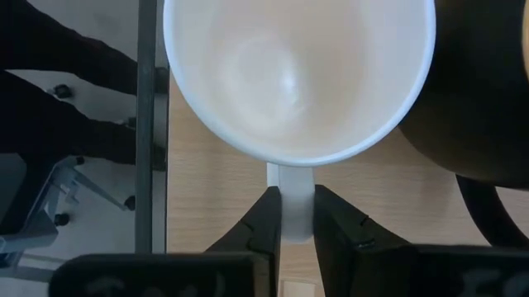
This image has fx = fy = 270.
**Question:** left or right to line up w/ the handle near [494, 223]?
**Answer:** right

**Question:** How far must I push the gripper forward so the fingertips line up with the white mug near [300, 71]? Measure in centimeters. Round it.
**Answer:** 3 cm

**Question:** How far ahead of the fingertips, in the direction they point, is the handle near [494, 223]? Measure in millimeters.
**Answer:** 25 mm

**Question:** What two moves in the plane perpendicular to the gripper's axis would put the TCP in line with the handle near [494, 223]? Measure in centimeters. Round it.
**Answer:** right: 11 cm, then down: 3 cm

